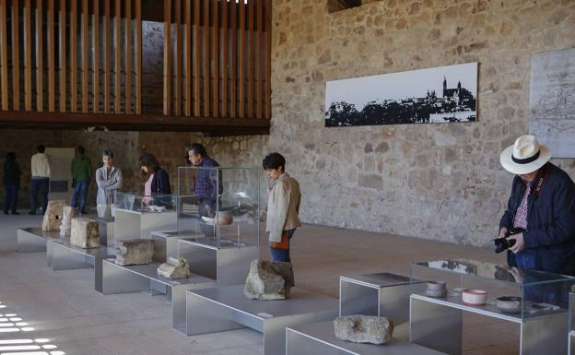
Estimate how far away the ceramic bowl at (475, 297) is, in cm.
348.4
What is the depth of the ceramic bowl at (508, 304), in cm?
332.8
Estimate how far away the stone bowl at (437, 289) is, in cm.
371.1
